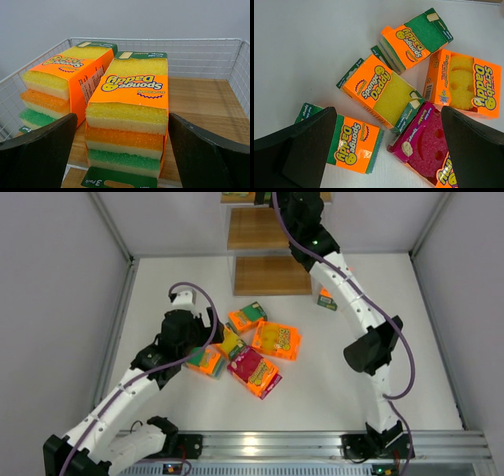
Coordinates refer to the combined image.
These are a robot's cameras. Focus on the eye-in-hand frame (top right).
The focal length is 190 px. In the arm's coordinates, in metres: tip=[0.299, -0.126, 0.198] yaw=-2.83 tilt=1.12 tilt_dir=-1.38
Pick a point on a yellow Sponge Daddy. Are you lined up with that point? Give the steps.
Yellow Sponge Daddy: at (382, 92)
Going straight down, the gripper lands at: (366, 120)
Offset right in the picture ≈ 0.024 m
Offset up in the picture ≈ 0.044 m
Picture right, in the arm's axes = (cos(yaw), sin(yaw)) = (cos(-2.83), sin(-2.83)) = (-0.952, -0.307)
Picture up, in the arm's axes = (-sin(yaw), cos(yaw)) = (0.307, -0.952)
Move = offset right * picture right + offset up * picture up = 0.024 * (-0.952, -0.307) + 0.044 * (0.307, -0.952) = (-0.009, -0.049) m
New position = tip + move = (0.299, -0.126) + (-0.009, -0.049) = (0.290, -0.175) m
Length of the move = sqrt((-0.009)^2 + (-0.049)^2) = 0.050 m
Lined up (within 0.02 m)? 0.050 >= 0.02, so no
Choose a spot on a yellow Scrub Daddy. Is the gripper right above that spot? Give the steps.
Yellow Scrub Daddy: at (465, 82)
Going straight down, the gripper lands at: (366, 120)
Offset right in the picture ≈ 0.180 m
Offset up in the picture ≈ 0.071 m
Picture right, in the arm's axes = (cos(yaw), sin(yaw)) = (cos(-2.83), sin(-2.83)) = (-0.952, -0.307)
Picture up, in the arm's axes = (-sin(yaw), cos(yaw)) = (0.307, -0.952)
Move = offset right * picture right + offset up * picture up = 0.180 * (-0.952, -0.307) + 0.071 * (0.307, -0.952) = (-0.150, -0.123) m
New position = tip + move = (0.299, -0.126) + (-0.150, -0.123) = (0.149, -0.249) m
Length of the move = sqrt((-0.150)^2 + (-0.123)^2) = 0.194 m
Lined up (within 0.02 m)? 0.194 >= 0.02, so no
